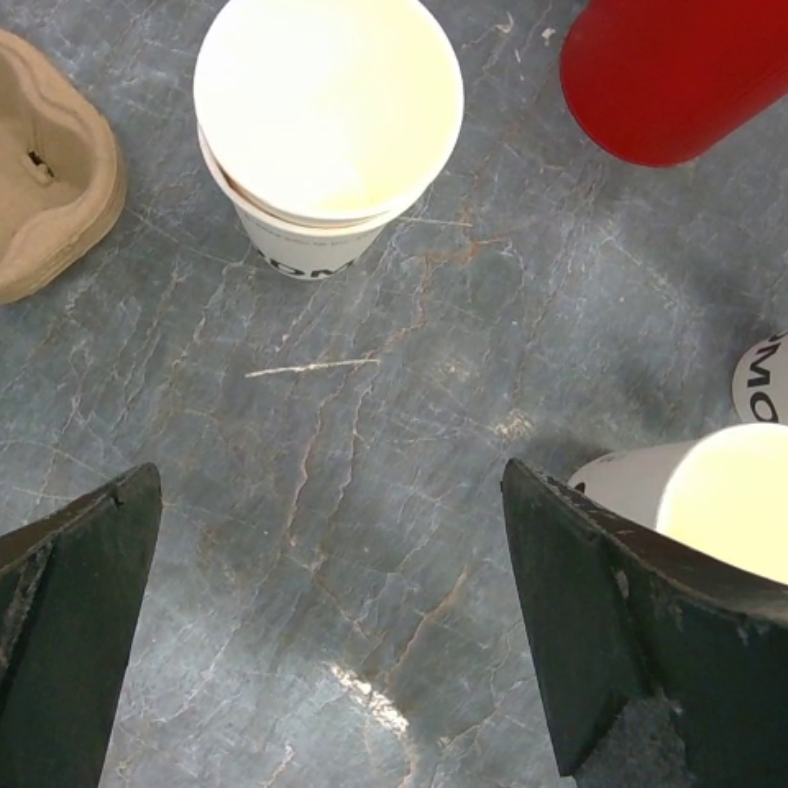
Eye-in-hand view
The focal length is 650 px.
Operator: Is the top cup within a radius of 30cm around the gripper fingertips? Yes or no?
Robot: yes
